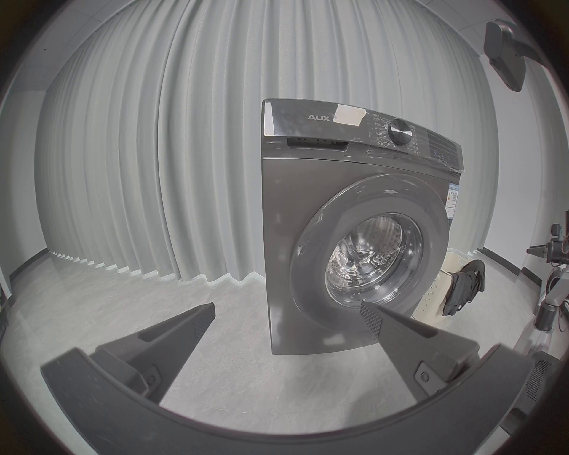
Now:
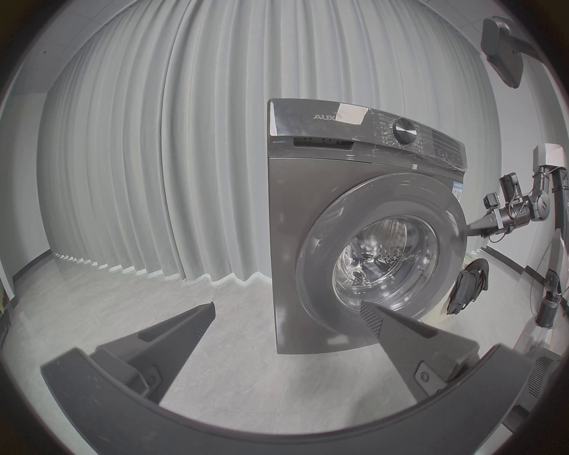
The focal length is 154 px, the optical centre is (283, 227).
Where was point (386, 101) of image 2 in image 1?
[383, 102]
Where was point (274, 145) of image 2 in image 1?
[268, 145]
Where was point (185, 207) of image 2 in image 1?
[181, 206]
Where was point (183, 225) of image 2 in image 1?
[178, 224]
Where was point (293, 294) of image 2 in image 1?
[287, 294]
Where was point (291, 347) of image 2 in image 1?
[286, 348]
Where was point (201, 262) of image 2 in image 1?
[197, 262]
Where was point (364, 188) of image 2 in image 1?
[358, 189]
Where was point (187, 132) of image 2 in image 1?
[184, 132]
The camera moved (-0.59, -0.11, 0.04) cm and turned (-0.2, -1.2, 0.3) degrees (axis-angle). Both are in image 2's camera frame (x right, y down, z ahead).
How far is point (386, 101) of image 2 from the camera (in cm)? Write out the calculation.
Match in image 1: (383, 102)
Lens distortion: too large to triangulate
Depth ≈ 67.1 cm
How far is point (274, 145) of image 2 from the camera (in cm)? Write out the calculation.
Match in image 1: (268, 145)
Lens distortion: too large to triangulate
Depth ≈ 27.6 cm
